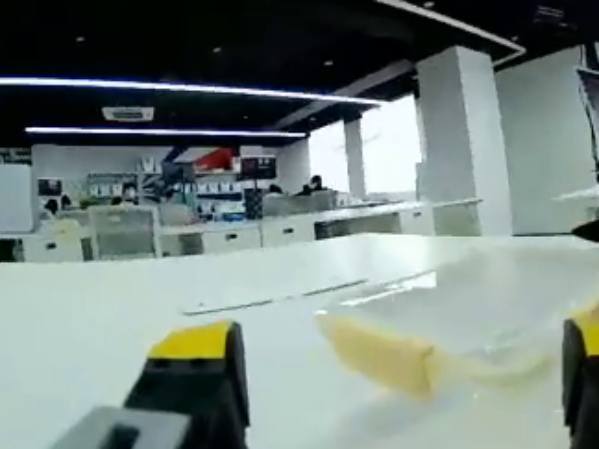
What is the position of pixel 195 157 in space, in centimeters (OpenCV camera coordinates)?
(-198.0, -114.7, 705.7)

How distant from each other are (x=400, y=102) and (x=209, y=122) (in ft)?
10.947

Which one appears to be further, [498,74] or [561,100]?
[498,74]

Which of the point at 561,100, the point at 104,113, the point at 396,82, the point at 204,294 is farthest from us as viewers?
the point at 104,113

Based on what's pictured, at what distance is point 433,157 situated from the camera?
4.489 metres

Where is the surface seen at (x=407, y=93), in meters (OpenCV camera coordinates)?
(1.580, -1.945, 5.393)

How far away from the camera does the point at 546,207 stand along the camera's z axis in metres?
4.242

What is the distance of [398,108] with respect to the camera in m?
5.549

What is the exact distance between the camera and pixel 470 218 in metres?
4.046

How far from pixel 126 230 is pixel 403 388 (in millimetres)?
2276

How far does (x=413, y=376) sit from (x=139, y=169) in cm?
715.2

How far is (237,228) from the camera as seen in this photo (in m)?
2.535

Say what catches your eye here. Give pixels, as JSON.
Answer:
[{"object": "white table", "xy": [21, 388]}]

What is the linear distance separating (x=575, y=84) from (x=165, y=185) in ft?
19.672

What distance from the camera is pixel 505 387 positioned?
11.4cm

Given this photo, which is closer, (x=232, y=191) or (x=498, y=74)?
(x=498, y=74)

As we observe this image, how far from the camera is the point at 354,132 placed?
601.0 centimetres

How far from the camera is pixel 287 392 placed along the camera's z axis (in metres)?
0.264
